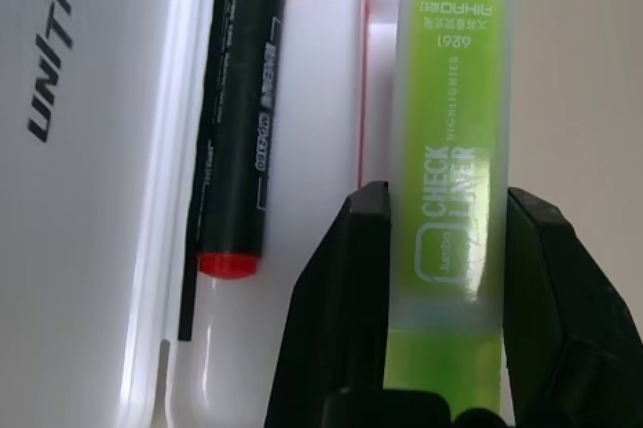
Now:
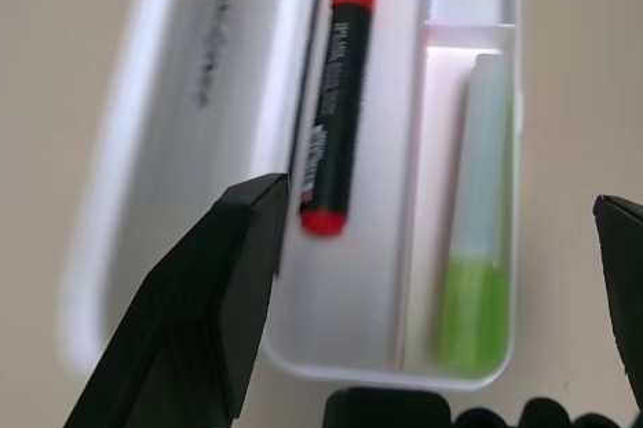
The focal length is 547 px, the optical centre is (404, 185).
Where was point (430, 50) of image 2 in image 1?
[373, 28]
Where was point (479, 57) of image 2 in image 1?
hidden
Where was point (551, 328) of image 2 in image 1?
hidden
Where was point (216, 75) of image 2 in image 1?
[57, 91]
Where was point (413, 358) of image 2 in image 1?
hidden
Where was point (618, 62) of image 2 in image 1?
[609, 37]
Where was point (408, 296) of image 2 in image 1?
hidden
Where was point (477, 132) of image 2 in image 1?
hidden
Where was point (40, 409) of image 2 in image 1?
out of view
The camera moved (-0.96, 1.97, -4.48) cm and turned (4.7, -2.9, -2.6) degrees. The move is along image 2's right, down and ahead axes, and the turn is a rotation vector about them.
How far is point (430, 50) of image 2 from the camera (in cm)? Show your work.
Match in image 1: (373, 28)
Lens distortion: small
Without the rotation = (373, 28) rotated by (-4.7, 2.9, 2.6) degrees = (407, 75)
Disparity in y = 75 - 50 = 25 px
Pixels from centre = 75 - 185 = -110 px
Depth = (focal length * move down - pixels from centre * move ahead) / disparity = (547 * 1.97 - (-110) * (-4.48)) / 25 = (1077.59 - 492.8) / 25 = 584.79 / 25 = 23.4 cm
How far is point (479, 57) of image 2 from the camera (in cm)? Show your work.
Match in image 1: hidden, so can't triangulate
Estimated depth ≈ 20.8 cm
